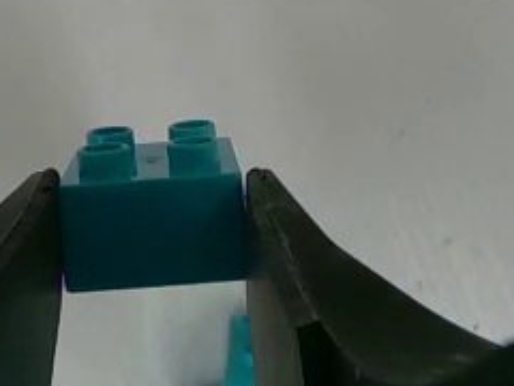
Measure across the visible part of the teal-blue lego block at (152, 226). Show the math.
Actual span ≈ 2.5 cm
Endpoints: (147, 145), (157, 286)
Span in pixels = √((157 - 147)² + (286 - 145)²) = 141 px
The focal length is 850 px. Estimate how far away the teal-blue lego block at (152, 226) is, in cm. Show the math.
Distance = focal length × actual span / span in pixels = 850 × 2.5 / 141 = 15.1 cm
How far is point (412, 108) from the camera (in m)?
0.326
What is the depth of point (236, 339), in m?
0.275
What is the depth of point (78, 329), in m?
0.315
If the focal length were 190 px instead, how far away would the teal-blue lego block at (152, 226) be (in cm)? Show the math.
Distance = focal length × actual span / span in pixels = 190 × 2.5 / 141 = 3.4 cm
